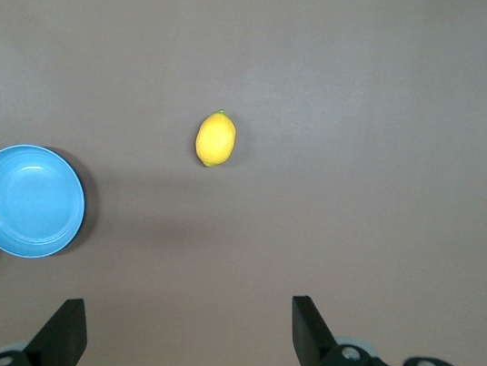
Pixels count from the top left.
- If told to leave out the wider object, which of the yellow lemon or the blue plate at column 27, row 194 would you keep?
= the yellow lemon
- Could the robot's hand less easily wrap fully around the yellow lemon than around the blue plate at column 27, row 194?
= no
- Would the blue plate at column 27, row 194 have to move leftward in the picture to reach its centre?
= no
